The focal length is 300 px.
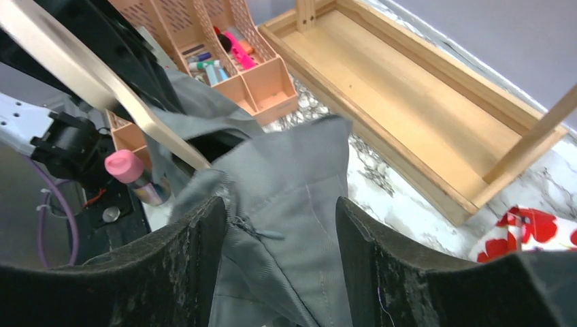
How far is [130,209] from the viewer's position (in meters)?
0.513

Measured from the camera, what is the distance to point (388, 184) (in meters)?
0.501

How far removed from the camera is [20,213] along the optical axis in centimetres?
53.0

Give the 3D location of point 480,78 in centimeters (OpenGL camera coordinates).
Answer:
(35.1, 16.1, -54.0)

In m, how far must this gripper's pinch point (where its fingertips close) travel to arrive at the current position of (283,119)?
0.454

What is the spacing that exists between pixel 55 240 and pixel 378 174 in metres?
0.565

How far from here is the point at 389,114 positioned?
1.866 ft

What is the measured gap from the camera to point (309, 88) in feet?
2.016

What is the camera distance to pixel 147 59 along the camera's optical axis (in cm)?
22.9

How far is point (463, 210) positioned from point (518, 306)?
446 millimetres

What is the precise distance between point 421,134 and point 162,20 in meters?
0.554

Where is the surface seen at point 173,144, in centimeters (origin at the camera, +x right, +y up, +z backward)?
(-6.2, 1.1, -15.6)

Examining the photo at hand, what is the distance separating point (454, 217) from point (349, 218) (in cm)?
40.6

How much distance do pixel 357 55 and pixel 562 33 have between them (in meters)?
0.347

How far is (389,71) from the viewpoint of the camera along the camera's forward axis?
626mm

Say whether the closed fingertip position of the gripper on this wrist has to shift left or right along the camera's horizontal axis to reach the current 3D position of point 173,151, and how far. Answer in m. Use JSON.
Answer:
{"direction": "left", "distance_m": 0.058}

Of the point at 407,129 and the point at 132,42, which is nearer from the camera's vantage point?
the point at 132,42

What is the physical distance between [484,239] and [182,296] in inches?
17.20

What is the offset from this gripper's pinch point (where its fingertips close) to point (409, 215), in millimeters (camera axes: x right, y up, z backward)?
(196, -61, -321)

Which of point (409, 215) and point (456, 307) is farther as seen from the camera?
point (409, 215)

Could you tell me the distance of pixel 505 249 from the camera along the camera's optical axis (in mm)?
368

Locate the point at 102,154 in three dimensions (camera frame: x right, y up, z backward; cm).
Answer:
(-33.4, 1.8, -52.0)

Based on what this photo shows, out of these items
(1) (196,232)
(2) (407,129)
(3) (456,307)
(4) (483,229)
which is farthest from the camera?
(2) (407,129)

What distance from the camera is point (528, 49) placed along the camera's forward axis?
1.779 feet

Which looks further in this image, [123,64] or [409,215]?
[409,215]

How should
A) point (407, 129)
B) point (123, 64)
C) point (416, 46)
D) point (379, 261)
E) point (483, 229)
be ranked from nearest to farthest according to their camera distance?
point (379, 261), point (123, 64), point (483, 229), point (407, 129), point (416, 46)

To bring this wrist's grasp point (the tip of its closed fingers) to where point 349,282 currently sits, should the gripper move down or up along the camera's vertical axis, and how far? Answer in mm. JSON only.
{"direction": "down", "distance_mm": 27}
